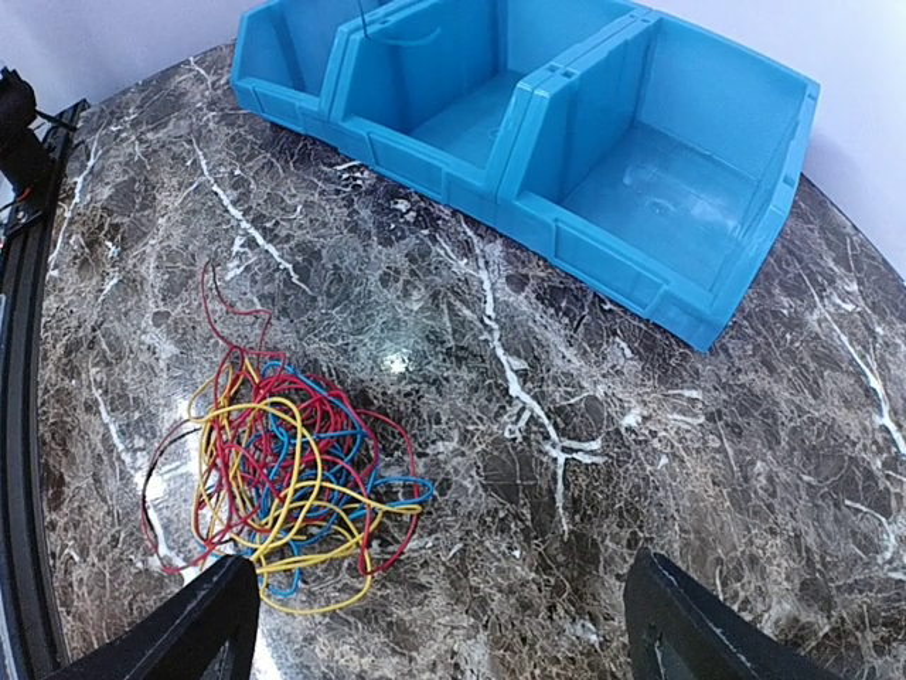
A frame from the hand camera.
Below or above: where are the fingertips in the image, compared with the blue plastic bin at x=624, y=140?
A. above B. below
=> B.
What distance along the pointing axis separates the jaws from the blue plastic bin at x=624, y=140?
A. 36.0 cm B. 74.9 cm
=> A.
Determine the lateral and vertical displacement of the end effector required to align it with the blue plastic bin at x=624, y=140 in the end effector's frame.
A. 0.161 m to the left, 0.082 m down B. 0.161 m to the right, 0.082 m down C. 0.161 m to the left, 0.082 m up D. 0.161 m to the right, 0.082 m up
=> D.
